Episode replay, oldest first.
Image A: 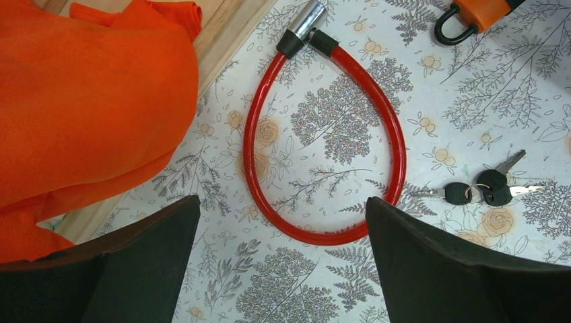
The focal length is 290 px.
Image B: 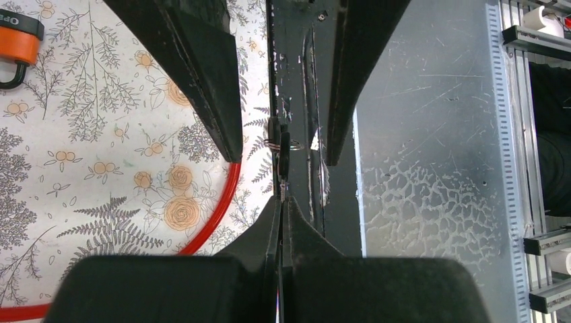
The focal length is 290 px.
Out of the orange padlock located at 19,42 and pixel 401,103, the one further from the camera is pixel 401,103.
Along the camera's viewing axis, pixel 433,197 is 0.482 m out.
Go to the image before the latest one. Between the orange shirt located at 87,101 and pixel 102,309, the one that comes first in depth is pixel 102,309.
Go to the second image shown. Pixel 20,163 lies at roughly 0.283 m from the camera.
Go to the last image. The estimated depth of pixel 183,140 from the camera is 0.342 m.
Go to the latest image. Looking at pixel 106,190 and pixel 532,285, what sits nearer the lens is pixel 106,190.
